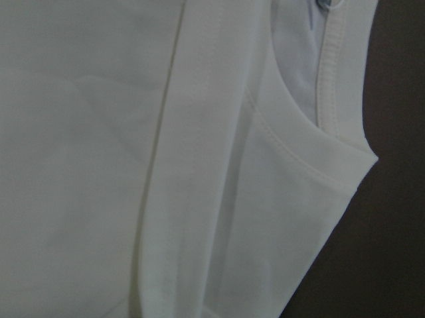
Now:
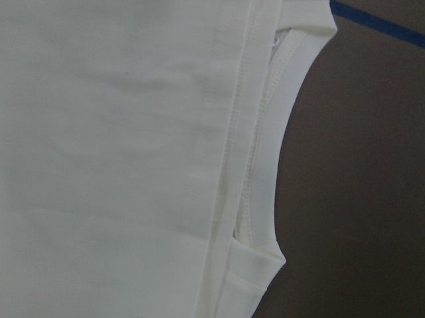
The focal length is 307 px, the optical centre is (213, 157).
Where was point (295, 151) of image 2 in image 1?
[386, 36]
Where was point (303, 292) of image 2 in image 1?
[393, 200]
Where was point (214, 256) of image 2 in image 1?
[297, 148]
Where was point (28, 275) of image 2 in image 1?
[78, 158]
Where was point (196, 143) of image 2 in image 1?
[277, 14]
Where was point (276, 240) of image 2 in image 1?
[364, 137]
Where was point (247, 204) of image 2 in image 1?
[333, 92]
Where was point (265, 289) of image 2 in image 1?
[354, 191]
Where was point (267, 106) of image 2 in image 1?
out of view
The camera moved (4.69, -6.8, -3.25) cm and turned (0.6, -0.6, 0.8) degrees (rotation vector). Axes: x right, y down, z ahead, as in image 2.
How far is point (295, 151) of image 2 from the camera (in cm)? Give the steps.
In image 1: (386, 36)
Lens distortion: small
Without the rotation = (386, 36) rotated by (-0.6, 0.6, -0.8) degrees = (388, 37)
Disparity in y = 37 - 151 = -114 px
Pixels from centre = 37 - 157 = -120 px
Depth = (focal length * move down - pixels from centre * move ahead) / disparity = (307 * (-6.8) - (-120) * (-3.25)) / (-114) = (-2087.6 - 390) / (-114) = -2477.6 / (-114) = 21.7 cm
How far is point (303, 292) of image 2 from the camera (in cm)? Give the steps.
In image 1: (393, 200)
Lens distortion: small
Without the rotation = (393, 200) rotated by (-0.6, 0.6, -0.8) degrees = (398, 201)
Disparity in x = 398 - 303 = 95 px
Pixels from centre = 398 - 213 = 185 px
Depth = (focal length * move right - pixels from centre * move ahead) / disparity = (307 * 4.69 - 185 * (-3.25)) / 95 = (1439.83 - (-601.25)) / 95 = 2041.08 / 95 = 21.5 cm
